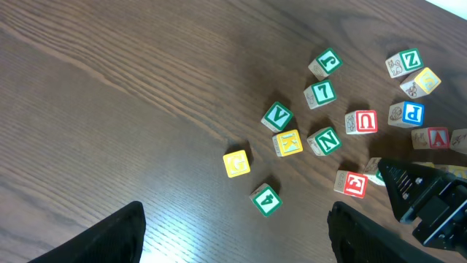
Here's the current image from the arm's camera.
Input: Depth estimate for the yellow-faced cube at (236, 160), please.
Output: 31.2 centimeters
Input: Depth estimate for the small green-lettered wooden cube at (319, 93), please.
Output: 32.7 centimeters
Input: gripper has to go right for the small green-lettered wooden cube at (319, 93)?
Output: yep
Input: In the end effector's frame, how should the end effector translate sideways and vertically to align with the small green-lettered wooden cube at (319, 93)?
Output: right: 11.7 centimeters and down: 2.5 centimeters
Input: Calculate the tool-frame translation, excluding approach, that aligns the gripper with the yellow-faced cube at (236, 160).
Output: right: 0.1 centimeters and down: 9.9 centimeters
